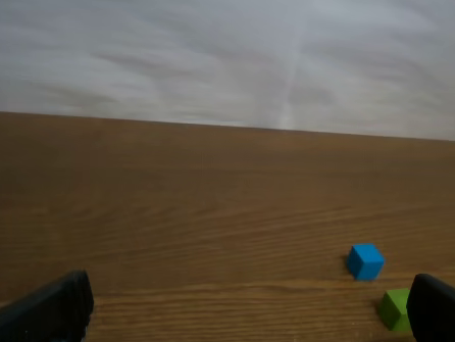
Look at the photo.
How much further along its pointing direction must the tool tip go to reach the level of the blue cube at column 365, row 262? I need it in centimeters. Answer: 20.0 centimeters
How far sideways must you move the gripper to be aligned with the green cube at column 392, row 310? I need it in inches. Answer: 4.9 inches to the right
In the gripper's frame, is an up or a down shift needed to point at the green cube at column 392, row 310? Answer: down
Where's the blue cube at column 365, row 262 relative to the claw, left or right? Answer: right
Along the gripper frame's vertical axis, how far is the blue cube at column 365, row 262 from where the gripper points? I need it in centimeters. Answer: 16.2 centimeters down
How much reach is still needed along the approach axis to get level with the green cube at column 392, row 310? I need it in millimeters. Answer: 150 millimeters
